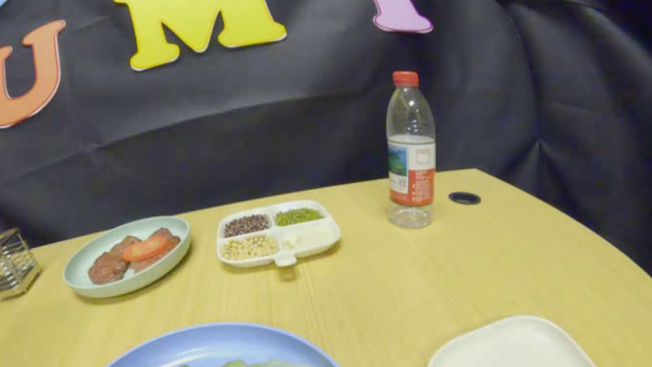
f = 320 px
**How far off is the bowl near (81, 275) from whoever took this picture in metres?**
~0.338m

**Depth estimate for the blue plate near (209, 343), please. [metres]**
~0.205m

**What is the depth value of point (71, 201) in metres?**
~0.590m

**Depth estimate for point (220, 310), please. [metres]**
~0.282m

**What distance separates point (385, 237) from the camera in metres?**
~0.415m

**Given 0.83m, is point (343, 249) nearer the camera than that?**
yes

